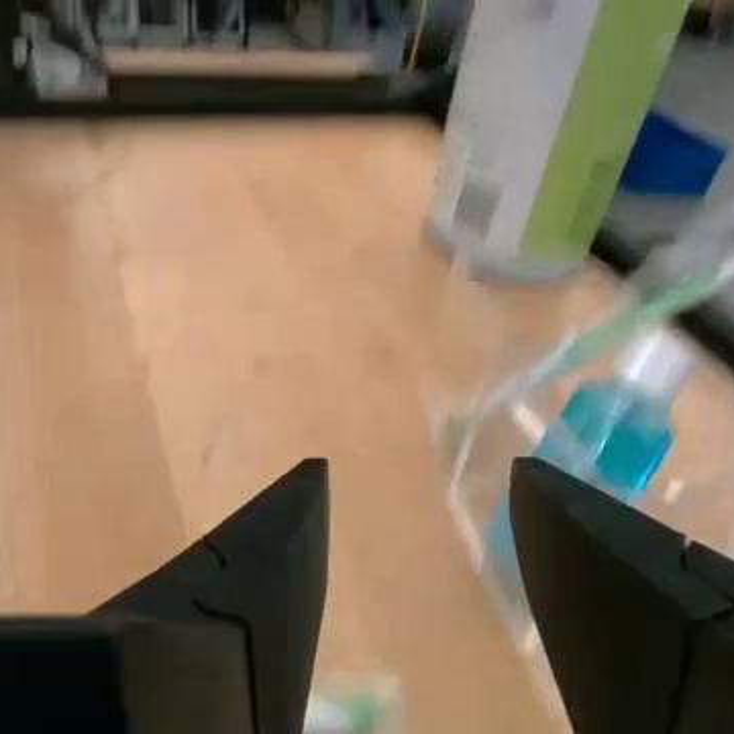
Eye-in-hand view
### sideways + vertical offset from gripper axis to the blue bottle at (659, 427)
right 8.8 cm, then down 3.6 cm

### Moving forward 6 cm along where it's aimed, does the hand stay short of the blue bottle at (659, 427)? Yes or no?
yes

